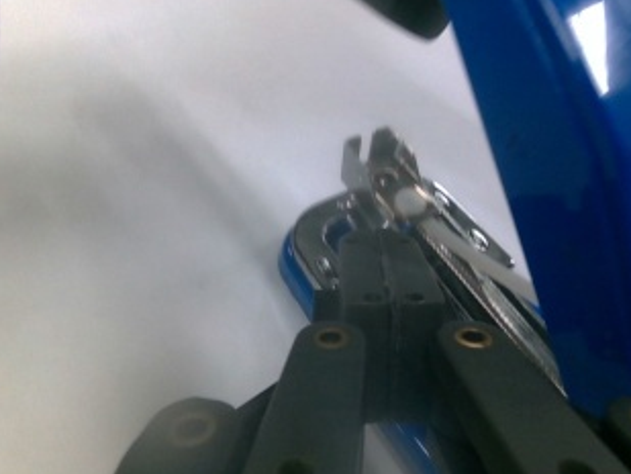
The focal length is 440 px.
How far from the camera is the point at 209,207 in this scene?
0.157 metres

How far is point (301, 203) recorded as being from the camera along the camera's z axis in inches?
6.20

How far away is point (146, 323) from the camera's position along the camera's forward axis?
129mm

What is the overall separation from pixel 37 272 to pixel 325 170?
0.101 metres

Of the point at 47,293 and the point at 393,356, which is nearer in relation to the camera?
the point at 393,356

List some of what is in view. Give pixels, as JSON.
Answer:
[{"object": "metal staple rail", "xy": [393, 186]}]

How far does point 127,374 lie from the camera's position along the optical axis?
4.70 inches

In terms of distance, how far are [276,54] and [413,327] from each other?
18.7 cm

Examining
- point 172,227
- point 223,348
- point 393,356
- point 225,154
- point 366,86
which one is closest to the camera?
point 393,356

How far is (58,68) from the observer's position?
0.711 feet

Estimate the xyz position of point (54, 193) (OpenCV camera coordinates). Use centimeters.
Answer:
(-9.4, -1.6, 16.3)

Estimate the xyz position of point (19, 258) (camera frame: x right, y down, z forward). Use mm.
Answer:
(-95, 7, 145)

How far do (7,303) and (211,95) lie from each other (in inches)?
4.55

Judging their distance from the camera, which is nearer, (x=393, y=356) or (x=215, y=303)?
(x=393, y=356)

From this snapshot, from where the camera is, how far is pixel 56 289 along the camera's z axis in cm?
13.7

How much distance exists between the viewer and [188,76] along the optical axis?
0.210 meters

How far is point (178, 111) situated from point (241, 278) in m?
0.094

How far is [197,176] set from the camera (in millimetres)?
167
